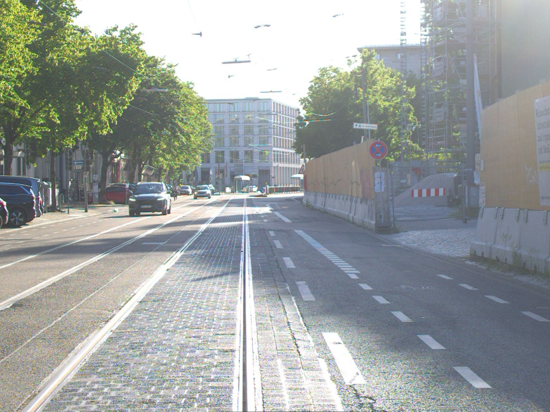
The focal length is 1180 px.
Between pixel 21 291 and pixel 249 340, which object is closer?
pixel 249 340

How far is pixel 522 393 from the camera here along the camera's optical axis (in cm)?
828

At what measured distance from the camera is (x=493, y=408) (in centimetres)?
777

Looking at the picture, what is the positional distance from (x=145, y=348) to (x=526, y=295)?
6299 millimetres

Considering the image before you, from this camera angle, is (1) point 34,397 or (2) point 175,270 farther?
(2) point 175,270

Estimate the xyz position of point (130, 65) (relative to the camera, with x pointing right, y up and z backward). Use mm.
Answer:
(-5968, 5801, -48826)

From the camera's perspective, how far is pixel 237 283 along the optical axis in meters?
17.1

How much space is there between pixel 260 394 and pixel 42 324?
4607 millimetres

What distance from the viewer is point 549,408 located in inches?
307

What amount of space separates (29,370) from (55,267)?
11262mm

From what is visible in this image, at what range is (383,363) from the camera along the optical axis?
31.8ft

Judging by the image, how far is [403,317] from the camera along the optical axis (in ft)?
41.6

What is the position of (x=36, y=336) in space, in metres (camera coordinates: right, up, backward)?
(-2.30, -1.26, -11.39)

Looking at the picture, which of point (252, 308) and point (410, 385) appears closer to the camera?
point (410, 385)

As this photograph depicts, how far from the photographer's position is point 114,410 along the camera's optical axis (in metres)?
7.82

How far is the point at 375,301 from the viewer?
14413 millimetres

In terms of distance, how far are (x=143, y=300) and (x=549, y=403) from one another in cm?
802

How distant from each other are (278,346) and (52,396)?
8.88 ft

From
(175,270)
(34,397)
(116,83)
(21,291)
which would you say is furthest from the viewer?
(116,83)

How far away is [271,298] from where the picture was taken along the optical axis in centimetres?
1489

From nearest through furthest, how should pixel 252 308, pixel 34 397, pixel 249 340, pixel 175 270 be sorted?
pixel 34 397, pixel 249 340, pixel 252 308, pixel 175 270

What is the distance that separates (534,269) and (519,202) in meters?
2.16

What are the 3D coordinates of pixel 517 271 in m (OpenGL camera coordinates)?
(4.00, -1.08, -19.38)
